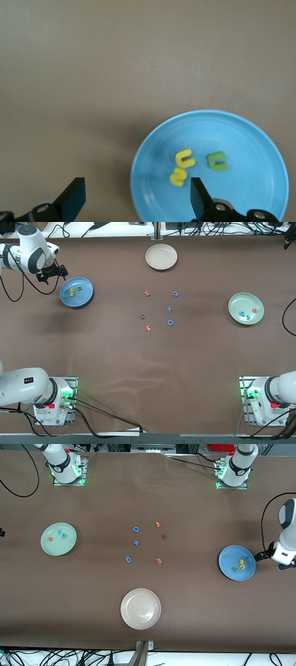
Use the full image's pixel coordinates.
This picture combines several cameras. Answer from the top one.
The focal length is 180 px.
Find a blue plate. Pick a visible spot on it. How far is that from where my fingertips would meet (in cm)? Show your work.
Where the fingertips would meet: pixel (138, 180), depth ≈ 16.4 cm
Blue plate: pixel (258, 134), depth ≈ 22.0 cm
Forward = object depth - fingertip depth = 22.0 - 16.4 = 5.6 cm
Right of the fingertips ≈ 14.6 cm
Down from the fingertips ≈ -3.6 cm
Total distance = √(forward² + right² + down²) = √(5.6² + 14.6² + (-3.6)²) = 16.0 cm
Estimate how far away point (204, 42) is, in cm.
24.3
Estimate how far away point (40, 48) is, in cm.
27.3
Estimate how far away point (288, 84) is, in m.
0.233
